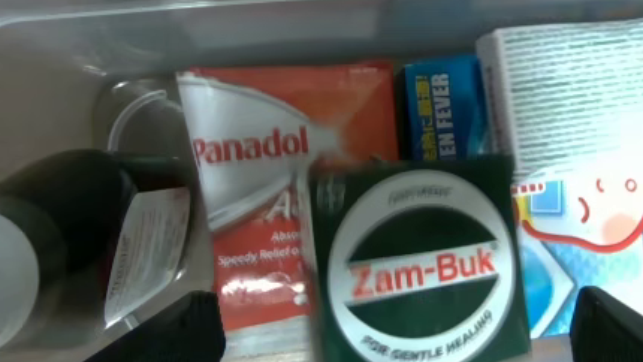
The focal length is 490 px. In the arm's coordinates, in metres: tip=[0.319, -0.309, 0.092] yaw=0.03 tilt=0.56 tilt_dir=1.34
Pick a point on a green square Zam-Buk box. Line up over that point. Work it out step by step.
Green square Zam-Buk box: pixel (413, 240)
Going straight down, the gripper lands at: (360, 280)
Error right in the image ≈ 0.015 m
Error up in the image ≈ 0.011 m
Image right, in the arm's axes = (cos(yaw), sin(yaw)) = (cos(0.03), sin(0.03)) = (1.000, 0.030)
Image up, in the arm's axes = (-sin(yaw), cos(yaw)) = (-0.030, 1.000)
Move = error right × image right + error up × image up = 0.015 × (1.000, 0.030) + 0.011 × (-0.030, 1.000) = (0.015, 0.011) m
Target = tip + move = (0.319, -0.309) + (0.015, 0.011) = (0.334, -0.298) m
Distance to move = √(0.015² + 0.011²) = 0.019 m
Lined up before the move (within 0.02 m)? 0.019 < 0.02, so yes
